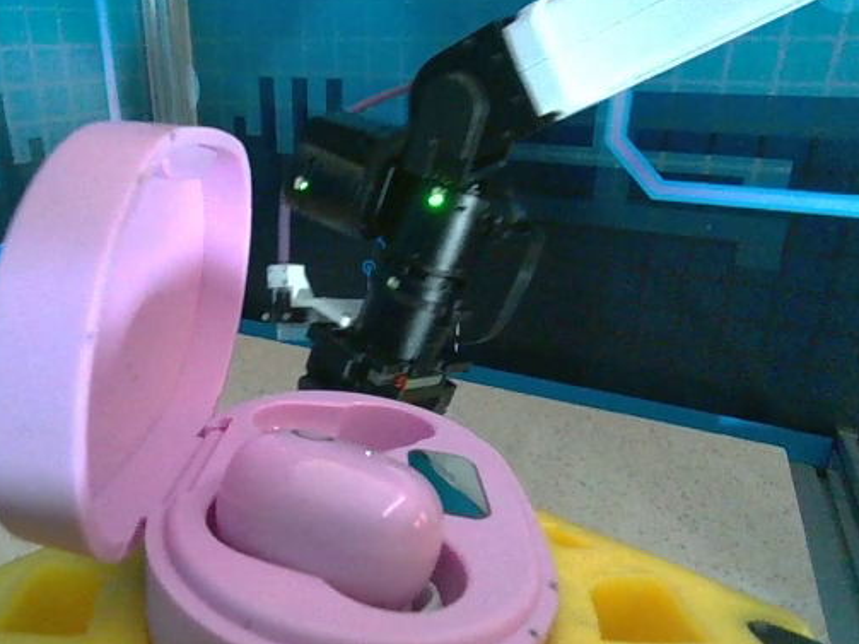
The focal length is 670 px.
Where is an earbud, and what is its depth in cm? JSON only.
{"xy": [333, 509], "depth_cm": 5.6}
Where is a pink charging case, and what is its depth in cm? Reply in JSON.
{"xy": [103, 240], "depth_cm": 4.4}
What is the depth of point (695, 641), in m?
0.060
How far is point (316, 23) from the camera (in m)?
0.703
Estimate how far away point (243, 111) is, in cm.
77.9
